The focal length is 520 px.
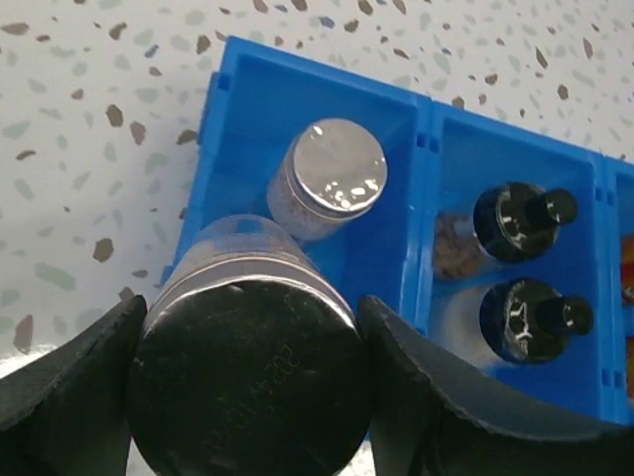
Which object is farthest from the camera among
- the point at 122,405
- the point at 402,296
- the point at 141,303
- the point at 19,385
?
the point at 402,296

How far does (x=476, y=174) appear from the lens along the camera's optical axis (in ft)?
1.487

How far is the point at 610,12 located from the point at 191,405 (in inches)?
28.47

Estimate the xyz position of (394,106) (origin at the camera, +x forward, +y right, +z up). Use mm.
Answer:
(374, 55, 94)

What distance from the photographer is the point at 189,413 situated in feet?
0.367

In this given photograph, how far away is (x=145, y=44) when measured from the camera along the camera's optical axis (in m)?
0.437

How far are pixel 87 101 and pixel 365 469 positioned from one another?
0.366 m

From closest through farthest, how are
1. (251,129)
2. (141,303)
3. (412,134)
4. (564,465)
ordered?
(564,465), (141,303), (412,134), (251,129)

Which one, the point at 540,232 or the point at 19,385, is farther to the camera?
the point at 540,232

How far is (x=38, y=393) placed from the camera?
0.080 meters

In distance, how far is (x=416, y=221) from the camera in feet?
1.144

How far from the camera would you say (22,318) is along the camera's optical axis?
358 millimetres

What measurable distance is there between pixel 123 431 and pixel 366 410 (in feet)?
0.174

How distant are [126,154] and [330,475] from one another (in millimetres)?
351

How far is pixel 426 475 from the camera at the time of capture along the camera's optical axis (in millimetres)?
79

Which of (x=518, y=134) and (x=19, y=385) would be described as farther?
(x=518, y=134)

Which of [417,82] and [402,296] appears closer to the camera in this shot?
[402,296]

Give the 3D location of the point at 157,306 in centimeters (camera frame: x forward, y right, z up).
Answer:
(11.6, -3.6, -1.5)

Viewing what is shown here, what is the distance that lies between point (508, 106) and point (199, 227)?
0.390 metres

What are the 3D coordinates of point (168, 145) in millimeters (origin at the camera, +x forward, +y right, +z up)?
(423, -123, 77)

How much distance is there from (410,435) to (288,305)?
1.54 inches

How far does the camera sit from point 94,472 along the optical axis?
0.307 feet

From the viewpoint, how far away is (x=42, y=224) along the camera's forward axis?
376 mm
